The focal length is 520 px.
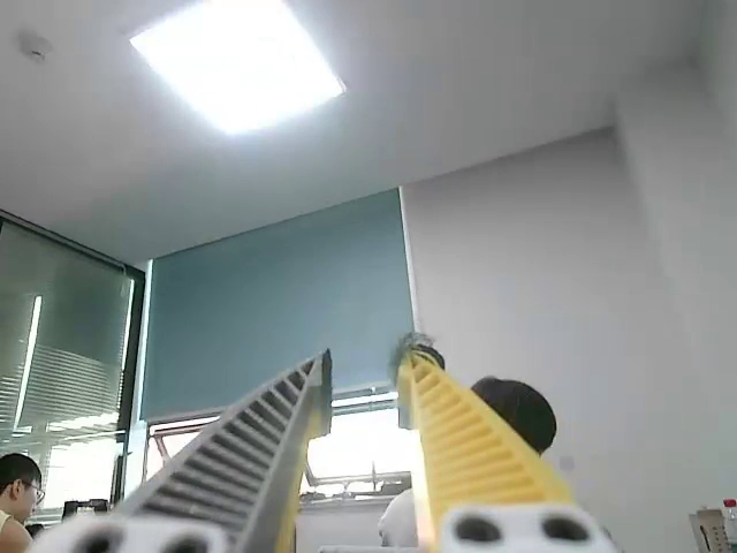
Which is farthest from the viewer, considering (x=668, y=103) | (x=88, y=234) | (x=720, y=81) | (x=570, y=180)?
(x=88, y=234)

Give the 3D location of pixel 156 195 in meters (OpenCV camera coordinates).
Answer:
(-1.038, -0.387, 2.726)

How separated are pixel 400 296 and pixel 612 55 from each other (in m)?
1.385

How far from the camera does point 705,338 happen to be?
1.873 m

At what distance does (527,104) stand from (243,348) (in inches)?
76.61

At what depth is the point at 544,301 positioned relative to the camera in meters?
2.359

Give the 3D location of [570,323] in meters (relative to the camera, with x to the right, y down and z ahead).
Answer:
(0.931, 0.231, 2.281)

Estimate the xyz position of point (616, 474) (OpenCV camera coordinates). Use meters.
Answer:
(1.011, 0.792, 2.042)

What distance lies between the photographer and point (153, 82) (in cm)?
201.0

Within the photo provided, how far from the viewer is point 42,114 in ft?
7.018

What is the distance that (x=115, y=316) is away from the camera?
3283mm

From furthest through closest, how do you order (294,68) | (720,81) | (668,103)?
(668,103), (720,81), (294,68)

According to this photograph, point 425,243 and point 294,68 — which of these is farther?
point 425,243

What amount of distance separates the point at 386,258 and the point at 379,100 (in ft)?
2.885

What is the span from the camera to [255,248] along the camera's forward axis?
3.160 metres

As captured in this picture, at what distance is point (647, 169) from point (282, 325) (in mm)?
1915

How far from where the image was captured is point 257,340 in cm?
296.8

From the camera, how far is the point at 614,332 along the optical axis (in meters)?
2.193

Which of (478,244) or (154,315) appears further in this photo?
(154,315)

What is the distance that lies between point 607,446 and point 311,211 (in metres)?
1.831

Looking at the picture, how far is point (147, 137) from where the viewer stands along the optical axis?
7.544 feet

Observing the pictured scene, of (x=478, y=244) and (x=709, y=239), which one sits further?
(x=478, y=244)

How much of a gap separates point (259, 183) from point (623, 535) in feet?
7.194
